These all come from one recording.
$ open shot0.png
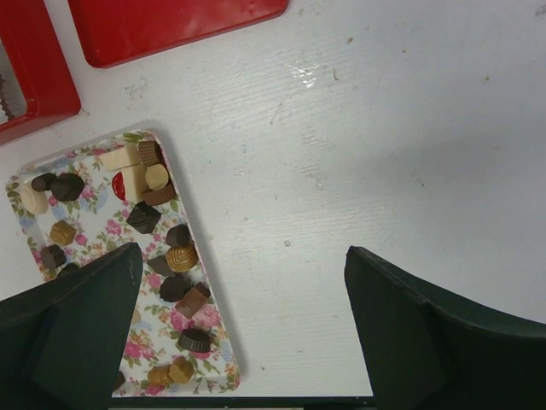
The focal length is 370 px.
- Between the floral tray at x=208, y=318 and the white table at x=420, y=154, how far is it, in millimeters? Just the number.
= 267
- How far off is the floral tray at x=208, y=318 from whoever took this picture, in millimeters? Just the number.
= 399
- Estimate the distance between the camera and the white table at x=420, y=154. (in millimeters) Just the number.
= 310
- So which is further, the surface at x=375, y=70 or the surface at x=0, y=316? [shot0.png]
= surface at x=375, y=70
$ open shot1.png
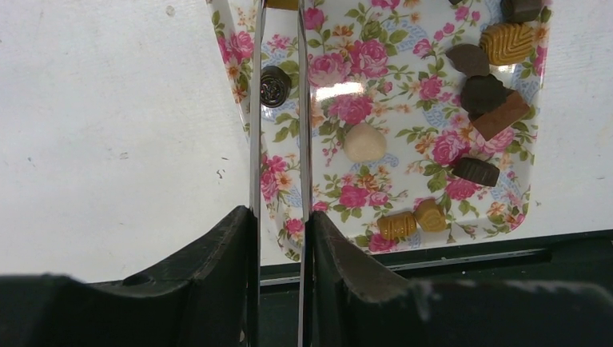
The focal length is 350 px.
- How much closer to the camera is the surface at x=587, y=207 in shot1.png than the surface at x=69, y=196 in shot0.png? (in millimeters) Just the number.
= 75
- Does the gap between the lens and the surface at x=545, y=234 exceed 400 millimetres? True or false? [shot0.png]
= false
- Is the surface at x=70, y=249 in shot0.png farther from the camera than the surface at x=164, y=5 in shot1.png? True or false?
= true
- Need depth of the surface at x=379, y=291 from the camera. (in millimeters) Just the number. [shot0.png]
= 112
